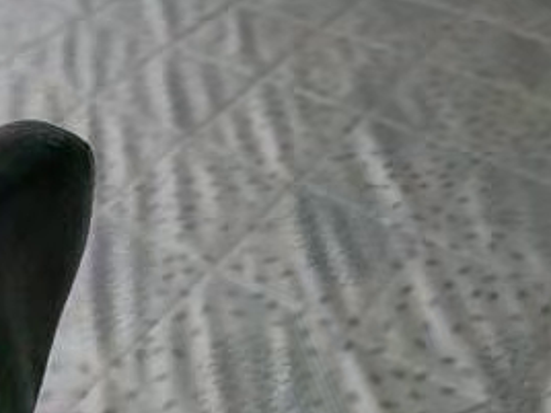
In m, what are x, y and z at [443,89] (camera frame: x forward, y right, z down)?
(0.670, 0.136, -0.095)

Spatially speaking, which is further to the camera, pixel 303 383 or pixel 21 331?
pixel 303 383

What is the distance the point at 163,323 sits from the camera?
505mm

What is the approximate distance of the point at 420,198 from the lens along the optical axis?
22.81 inches

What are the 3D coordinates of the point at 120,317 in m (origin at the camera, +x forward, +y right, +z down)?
(0.509, -0.092, 0.066)

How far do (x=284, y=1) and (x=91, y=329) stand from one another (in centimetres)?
39.0

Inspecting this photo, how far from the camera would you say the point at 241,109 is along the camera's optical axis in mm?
650

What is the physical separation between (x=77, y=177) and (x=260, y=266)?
0.438m

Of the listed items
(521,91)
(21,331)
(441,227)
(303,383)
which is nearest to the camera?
(21,331)

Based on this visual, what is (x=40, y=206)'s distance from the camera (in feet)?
0.290

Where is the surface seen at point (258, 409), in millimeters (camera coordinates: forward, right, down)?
(465, -9, 109)

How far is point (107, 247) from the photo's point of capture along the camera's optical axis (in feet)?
1.799

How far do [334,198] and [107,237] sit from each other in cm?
15.4

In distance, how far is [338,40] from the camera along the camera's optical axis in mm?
722

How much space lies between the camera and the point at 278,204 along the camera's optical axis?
577 millimetres

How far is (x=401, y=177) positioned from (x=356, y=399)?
184 millimetres

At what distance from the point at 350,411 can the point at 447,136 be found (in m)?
0.248

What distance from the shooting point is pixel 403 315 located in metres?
0.509

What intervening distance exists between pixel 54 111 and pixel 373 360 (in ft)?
1.056

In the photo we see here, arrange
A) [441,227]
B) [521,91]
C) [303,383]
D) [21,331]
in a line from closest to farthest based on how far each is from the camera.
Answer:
[21,331] < [303,383] < [441,227] < [521,91]

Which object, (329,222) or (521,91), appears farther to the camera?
(521,91)

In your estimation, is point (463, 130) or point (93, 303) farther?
point (463, 130)

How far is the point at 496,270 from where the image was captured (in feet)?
1.750
